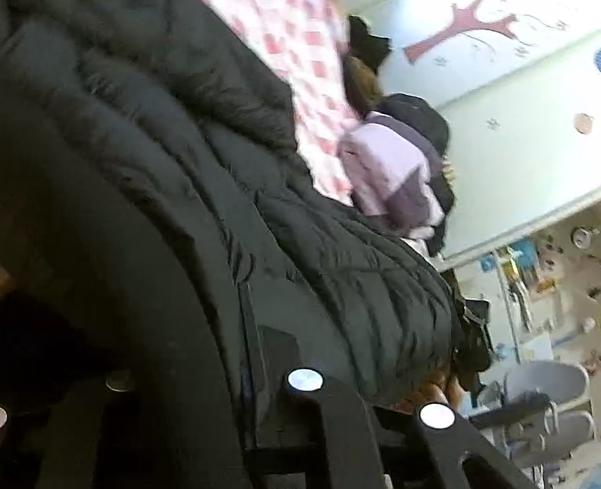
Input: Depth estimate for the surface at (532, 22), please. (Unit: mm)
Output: 1720 mm
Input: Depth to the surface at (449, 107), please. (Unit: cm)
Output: 191.9 cm
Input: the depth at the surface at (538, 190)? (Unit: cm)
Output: 174.2 cm
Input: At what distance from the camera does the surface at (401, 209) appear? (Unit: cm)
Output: 109.7 cm
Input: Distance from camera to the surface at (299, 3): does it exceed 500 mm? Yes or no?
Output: yes
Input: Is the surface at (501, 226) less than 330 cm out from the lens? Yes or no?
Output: yes
